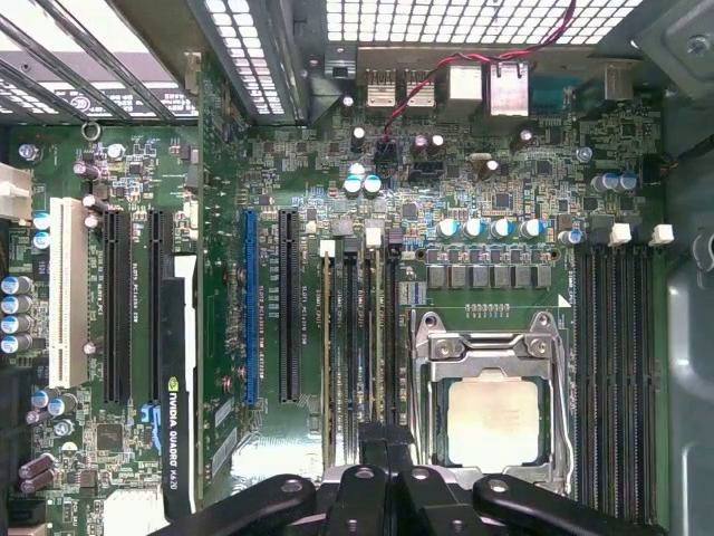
The camera's distance to pixel (128, 470) comes out to 21.0 cm.
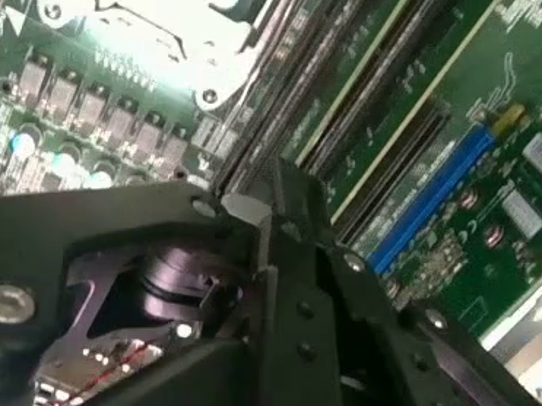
The camera's distance to pixel (56, 130) comes out to 20.1 cm.
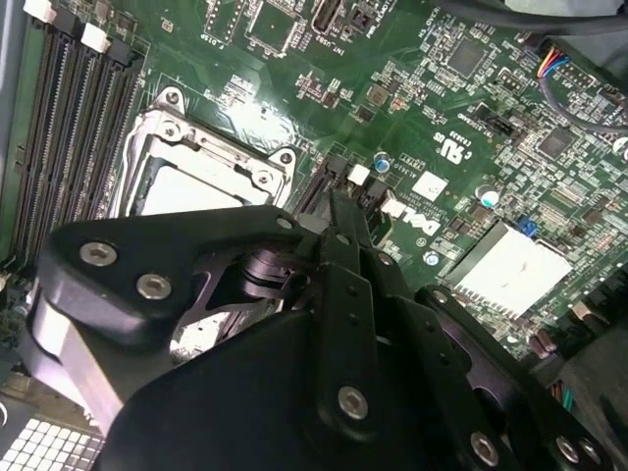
The camera's distance to pixel (367, 140) comes out to 17.7 cm.
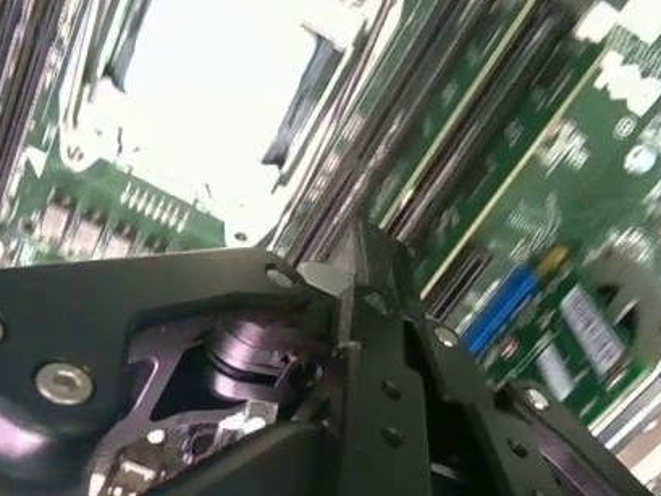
The camera's distance to pixel (443, 311) comes out to 21.3 cm.
